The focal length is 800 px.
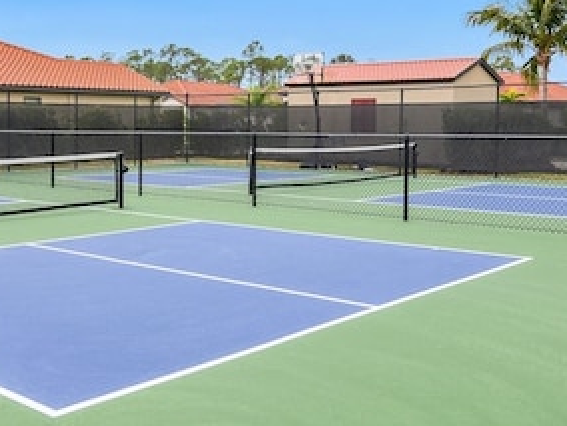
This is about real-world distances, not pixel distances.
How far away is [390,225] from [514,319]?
492 cm

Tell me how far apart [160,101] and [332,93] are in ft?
29.4

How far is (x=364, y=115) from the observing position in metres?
25.0

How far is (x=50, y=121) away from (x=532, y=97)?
22607 mm

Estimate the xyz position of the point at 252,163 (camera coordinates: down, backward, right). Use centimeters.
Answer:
(-81, -1287, -51)

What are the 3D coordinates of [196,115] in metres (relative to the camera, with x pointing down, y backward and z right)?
(-3.31, -26.83, -2.93)

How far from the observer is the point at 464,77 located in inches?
1271

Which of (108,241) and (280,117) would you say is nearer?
(108,241)

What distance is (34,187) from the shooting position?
1591 centimetres

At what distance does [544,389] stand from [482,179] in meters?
16.1

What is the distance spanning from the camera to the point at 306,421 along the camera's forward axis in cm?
410

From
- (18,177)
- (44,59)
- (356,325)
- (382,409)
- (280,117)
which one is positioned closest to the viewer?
(382,409)

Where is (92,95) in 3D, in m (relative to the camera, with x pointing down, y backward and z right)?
(-4.67, -31.00, -7.56)

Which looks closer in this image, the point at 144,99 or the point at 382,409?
the point at 382,409

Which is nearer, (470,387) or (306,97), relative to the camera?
(470,387)

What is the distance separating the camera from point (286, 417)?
414 cm

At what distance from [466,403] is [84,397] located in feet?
6.51

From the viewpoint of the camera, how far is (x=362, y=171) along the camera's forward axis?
22181 millimetres

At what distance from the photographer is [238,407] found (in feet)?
13.9

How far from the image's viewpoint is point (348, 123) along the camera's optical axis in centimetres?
2498

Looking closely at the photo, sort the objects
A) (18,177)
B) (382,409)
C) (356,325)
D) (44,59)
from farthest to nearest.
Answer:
(44,59)
(18,177)
(356,325)
(382,409)

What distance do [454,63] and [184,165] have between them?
46.3 feet

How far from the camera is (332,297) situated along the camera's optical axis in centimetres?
676
